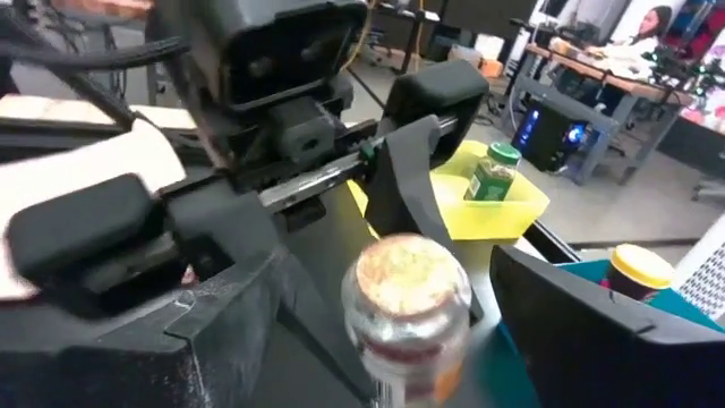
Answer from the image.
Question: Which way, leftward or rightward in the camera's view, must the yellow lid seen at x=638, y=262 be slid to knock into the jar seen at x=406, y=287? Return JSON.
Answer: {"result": "leftward"}

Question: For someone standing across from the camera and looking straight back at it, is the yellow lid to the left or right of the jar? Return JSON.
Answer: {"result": "left"}

